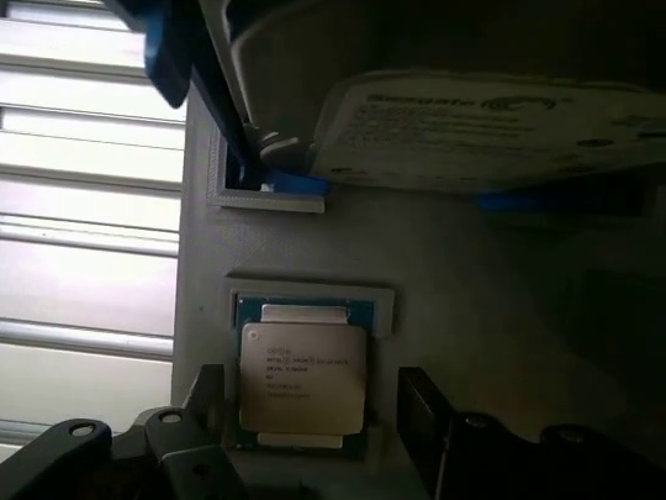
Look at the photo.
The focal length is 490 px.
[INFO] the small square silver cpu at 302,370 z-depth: 6.3 inches.
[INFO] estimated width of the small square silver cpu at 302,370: 1.6 inches.
